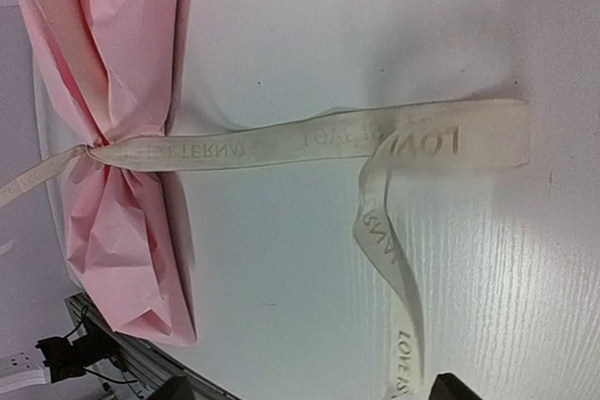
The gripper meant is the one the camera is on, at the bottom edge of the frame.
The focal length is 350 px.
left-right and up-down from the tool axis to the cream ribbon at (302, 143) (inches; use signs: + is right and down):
[-0.2, -1.5]
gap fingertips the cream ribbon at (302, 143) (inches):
5.9
